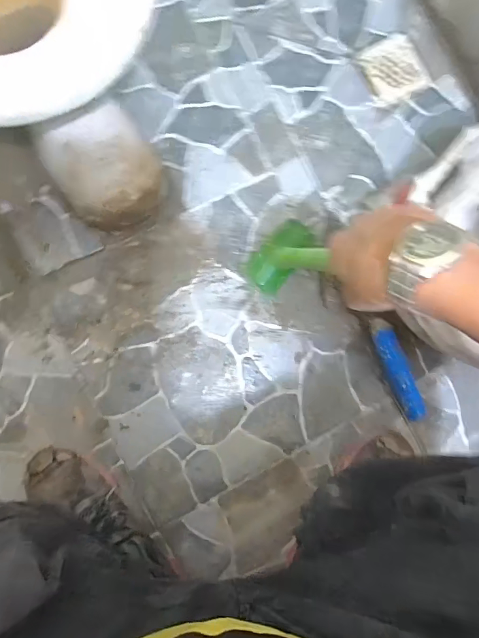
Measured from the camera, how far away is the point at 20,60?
48.6cm

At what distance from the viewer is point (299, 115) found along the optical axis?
2.087 feet

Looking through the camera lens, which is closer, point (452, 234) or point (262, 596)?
point (452, 234)

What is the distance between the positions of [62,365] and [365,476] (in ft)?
1.389

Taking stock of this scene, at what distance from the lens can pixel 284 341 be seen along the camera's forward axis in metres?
0.613

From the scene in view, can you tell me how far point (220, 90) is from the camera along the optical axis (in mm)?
627

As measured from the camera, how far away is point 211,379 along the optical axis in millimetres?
593

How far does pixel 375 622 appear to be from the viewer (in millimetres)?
302

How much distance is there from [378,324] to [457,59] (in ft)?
1.434

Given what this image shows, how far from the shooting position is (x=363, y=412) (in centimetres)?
61.0

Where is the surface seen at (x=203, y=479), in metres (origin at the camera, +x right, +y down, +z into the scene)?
(-0.053, 0.232, 0.581)

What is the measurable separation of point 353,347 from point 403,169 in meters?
0.290

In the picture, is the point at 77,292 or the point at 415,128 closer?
the point at 77,292

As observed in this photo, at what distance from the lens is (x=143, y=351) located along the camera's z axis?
0.588 m

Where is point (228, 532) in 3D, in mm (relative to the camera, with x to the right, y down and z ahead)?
(-15, 307, 578)

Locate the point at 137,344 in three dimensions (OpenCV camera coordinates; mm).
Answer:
(-149, 37, 588)

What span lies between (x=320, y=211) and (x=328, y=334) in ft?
0.635

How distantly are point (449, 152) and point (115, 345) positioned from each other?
521 millimetres

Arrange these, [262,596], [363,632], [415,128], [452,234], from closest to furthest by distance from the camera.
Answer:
[452,234], [363,632], [262,596], [415,128]

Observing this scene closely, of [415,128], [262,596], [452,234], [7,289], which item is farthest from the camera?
[415,128]

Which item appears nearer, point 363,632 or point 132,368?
point 363,632

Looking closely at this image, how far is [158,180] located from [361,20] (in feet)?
1.418

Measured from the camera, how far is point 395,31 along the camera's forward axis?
2.150ft
